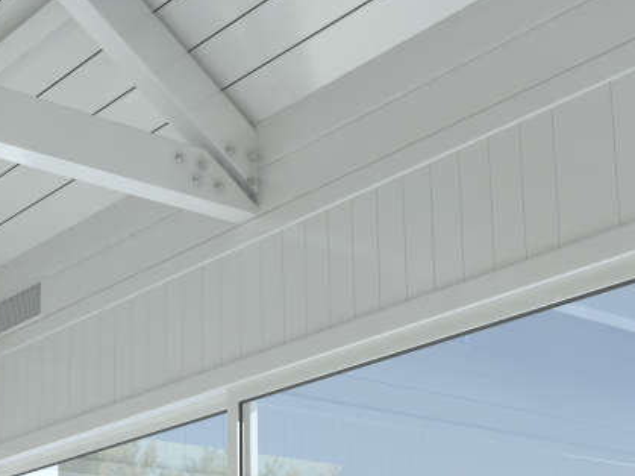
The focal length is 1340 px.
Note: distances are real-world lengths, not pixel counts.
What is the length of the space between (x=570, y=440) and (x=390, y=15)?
1734 mm

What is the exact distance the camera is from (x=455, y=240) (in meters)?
4.52

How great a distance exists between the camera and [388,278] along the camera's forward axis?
474 cm

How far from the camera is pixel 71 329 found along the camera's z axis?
253 inches

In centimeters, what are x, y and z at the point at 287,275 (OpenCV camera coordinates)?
(-12, 15, 520)

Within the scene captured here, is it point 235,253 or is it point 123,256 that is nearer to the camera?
point 235,253

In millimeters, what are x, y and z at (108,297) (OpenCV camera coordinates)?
(-963, 279, 6200)

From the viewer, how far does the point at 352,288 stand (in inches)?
192

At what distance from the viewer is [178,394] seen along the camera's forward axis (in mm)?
5595

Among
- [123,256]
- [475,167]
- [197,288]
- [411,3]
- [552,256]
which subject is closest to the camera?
[552,256]

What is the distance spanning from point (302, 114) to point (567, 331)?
167 centimetres

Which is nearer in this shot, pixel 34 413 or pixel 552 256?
pixel 552 256

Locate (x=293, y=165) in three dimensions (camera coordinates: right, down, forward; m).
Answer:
(-0.09, -0.27, 5.30)

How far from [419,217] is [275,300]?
2.67ft

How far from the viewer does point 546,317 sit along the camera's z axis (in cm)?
417

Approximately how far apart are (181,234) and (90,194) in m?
0.75

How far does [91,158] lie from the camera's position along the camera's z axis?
196 inches

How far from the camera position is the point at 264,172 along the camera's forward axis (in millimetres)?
5447

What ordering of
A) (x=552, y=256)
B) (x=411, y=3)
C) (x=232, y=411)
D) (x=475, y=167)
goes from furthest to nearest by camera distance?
(x=232, y=411) → (x=411, y=3) → (x=475, y=167) → (x=552, y=256)

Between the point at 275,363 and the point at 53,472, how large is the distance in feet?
6.08

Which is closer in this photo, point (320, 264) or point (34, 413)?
point (320, 264)

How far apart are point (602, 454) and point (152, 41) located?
2.48 meters

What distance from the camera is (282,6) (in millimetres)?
5094
